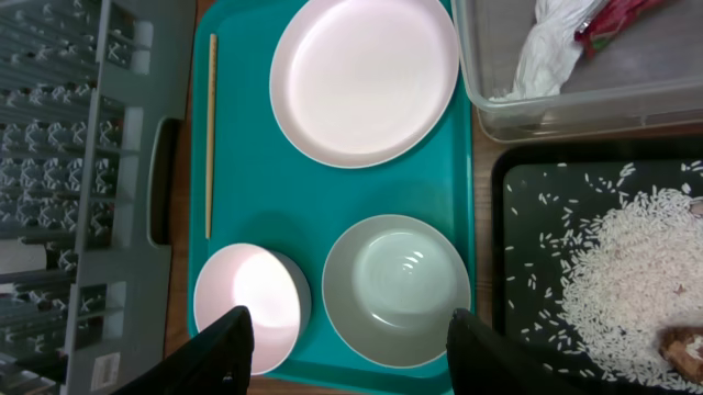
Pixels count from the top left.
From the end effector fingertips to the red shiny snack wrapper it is 30 centimeters.
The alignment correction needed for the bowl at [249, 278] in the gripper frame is 10 centimeters left and 16 centimeters down.
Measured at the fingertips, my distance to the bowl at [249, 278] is 30 centimeters.
